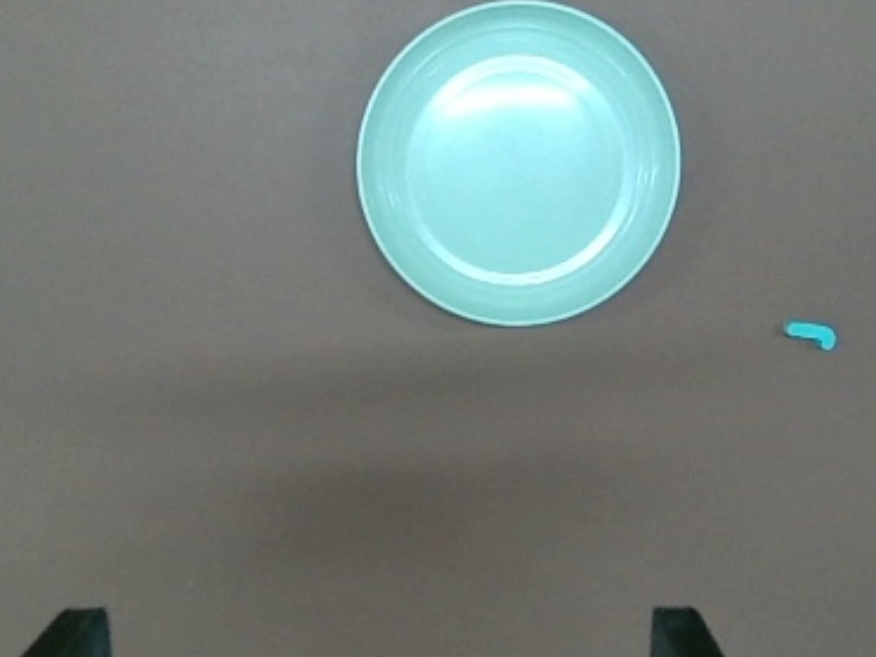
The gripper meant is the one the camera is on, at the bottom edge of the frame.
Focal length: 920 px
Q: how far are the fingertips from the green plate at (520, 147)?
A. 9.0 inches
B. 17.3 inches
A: B
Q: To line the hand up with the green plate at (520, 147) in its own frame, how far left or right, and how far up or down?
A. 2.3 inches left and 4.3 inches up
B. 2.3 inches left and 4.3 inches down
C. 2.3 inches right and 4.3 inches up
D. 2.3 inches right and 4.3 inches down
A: C
